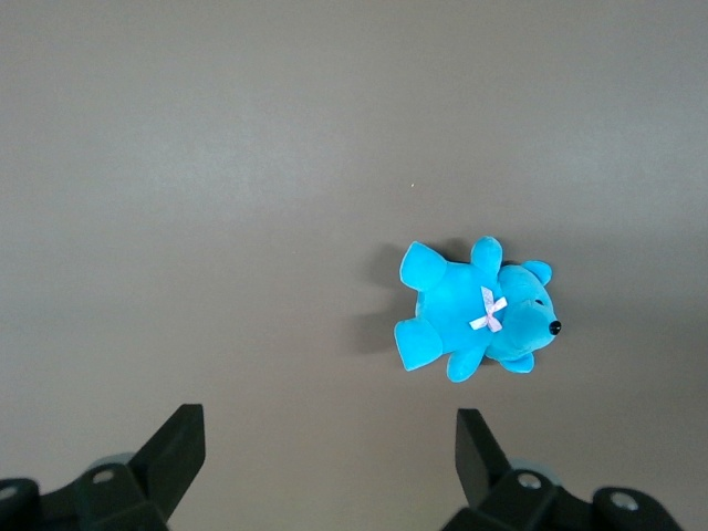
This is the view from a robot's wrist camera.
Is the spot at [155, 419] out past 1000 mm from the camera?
no
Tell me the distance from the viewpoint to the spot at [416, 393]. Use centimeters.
Roughly 56.7 cm.
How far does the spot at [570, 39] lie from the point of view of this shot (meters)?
Around 0.482 m.
